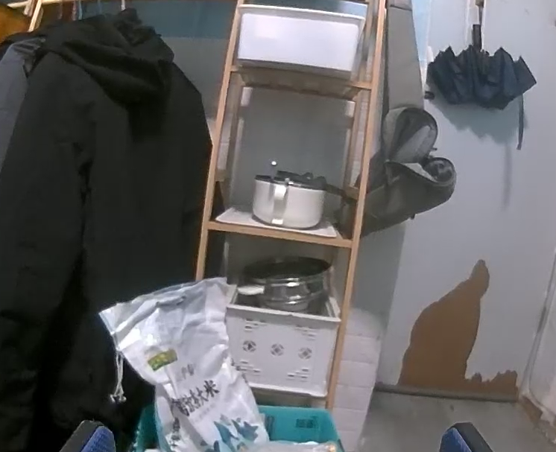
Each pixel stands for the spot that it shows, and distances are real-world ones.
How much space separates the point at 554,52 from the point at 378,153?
126.2 cm

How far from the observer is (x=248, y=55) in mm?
806

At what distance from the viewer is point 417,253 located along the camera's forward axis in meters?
1.670

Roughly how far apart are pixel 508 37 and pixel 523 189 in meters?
0.614

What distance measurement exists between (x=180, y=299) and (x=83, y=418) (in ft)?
0.951

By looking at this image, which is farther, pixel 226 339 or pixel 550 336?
pixel 550 336

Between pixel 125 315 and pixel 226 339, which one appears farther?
pixel 226 339

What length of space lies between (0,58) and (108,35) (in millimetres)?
211

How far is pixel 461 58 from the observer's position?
57.65 inches

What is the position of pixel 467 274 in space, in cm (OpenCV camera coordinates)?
(73.5, 16.9, 167.5)

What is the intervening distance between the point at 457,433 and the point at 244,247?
1.060 m

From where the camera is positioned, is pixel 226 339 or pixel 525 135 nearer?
pixel 226 339

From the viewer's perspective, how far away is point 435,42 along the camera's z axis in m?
1.565

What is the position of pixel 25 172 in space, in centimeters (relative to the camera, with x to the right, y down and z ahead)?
(-39.2, -9.8, 64.3)

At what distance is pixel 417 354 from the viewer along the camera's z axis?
5.649 feet

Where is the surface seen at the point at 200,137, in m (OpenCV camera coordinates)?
(-0.180, -0.210, 1.054)

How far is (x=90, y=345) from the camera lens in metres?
0.705

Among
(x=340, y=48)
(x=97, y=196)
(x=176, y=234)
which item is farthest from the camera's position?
(x=176, y=234)

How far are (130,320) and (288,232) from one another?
1.178 ft

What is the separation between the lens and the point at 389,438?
1.385 metres

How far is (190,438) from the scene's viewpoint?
647 millimetres

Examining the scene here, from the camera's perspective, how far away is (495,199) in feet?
5.355

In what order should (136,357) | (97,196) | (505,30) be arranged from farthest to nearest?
(505,30) → (97,196) → (136,357)
